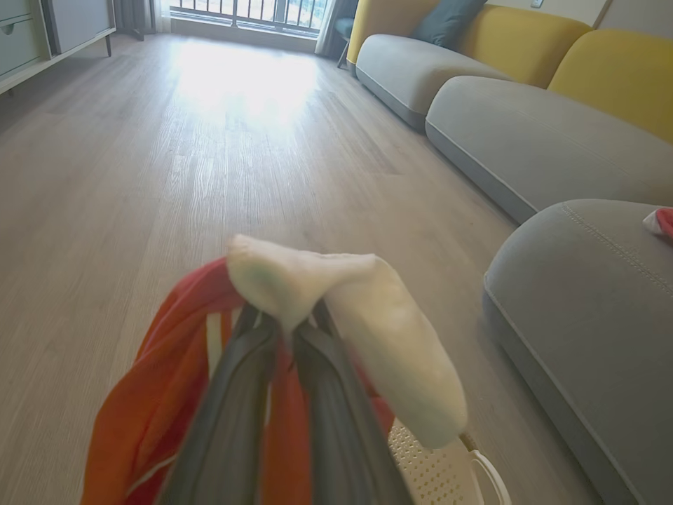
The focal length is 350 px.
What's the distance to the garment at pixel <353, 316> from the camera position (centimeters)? 9.2 cm.
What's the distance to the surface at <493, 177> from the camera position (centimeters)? 132.9 cm.
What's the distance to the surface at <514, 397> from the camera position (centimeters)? 72.1 cm.
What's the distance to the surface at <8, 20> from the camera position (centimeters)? 94.3 cm.
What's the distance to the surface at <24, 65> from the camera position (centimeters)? 106.4 cm.
